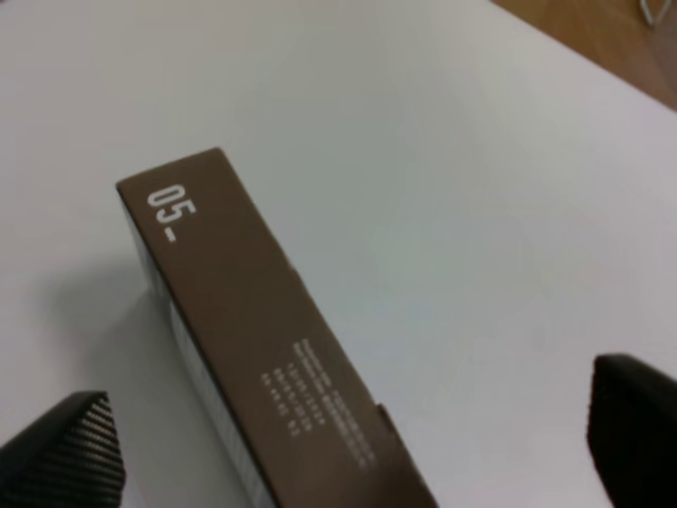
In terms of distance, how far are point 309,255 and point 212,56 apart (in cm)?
12.2

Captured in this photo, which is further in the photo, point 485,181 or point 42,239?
point 485,181

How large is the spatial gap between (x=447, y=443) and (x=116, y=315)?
0.123 metres

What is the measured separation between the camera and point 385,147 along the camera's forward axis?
0.980 ft

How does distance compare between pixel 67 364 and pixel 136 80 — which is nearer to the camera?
pixel 67 364

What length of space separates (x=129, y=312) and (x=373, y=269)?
9.4 cm

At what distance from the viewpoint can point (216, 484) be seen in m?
0.201

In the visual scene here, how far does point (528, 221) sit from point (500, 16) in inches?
5.82

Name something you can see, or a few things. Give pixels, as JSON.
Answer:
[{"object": "box", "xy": [255, 350]}]

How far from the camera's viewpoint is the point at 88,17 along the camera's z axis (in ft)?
1.031

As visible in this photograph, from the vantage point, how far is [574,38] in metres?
1.520

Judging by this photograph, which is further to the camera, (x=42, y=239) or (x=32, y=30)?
(x=32, y=30)

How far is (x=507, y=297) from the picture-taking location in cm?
26.2

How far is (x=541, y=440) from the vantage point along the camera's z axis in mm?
229

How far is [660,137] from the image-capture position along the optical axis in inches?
13.20

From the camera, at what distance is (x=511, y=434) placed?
22.8 centimetres

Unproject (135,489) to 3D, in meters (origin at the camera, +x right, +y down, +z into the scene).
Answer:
(-0.060, 0.072, 0.196)

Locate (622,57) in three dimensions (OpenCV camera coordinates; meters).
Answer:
(0.664, -0.445, 1.510)
